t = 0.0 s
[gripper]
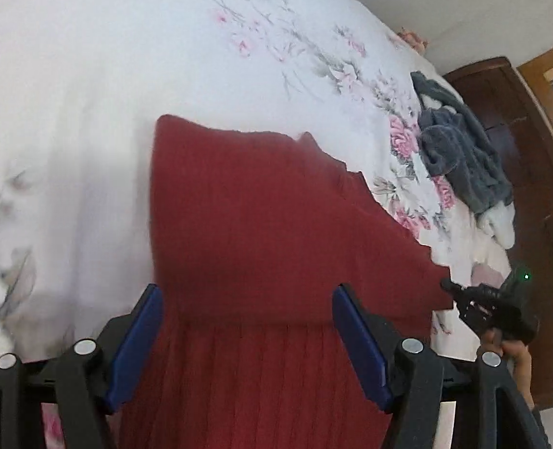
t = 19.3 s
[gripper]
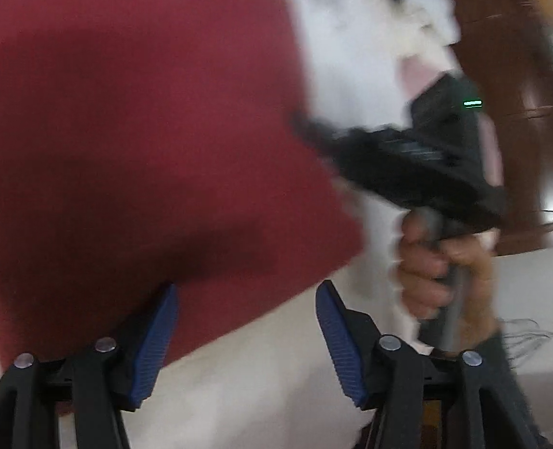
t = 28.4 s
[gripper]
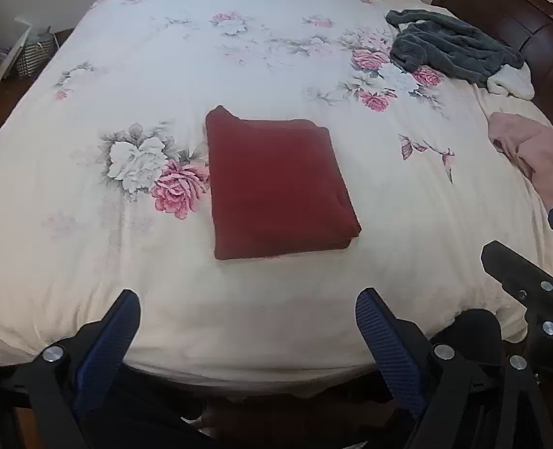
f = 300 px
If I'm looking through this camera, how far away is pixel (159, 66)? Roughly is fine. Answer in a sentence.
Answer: Pixel (159, 66) sits 74cm from the camera.
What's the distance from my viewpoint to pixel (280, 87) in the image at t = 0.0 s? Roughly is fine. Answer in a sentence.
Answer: Pixel (280, 87) in the image at t = 0.0 s sits 42cm from the camera.
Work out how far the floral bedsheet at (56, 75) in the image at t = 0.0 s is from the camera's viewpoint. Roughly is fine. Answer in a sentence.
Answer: Looking through the camera, the floral bedsheet at (56, 75) in the image at t = 0.0 s is about 18cm away.
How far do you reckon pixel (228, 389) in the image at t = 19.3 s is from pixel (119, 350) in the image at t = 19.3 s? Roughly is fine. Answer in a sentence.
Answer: In the real scene, pixel (228, 389) in the image at t = 19.3 s and pixel (119, 350) in the image at t = 19.3 s are separated by 13cm, point to point.
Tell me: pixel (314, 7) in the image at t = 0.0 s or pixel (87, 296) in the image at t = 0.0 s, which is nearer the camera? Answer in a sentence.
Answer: Between pixel (314, 7) in the image at t = 0.0 s and pixel (87, 296) in the image at t = 0.0 s, the lens is nearest to pixel (87, 296) in the image at t = 0.0 s.
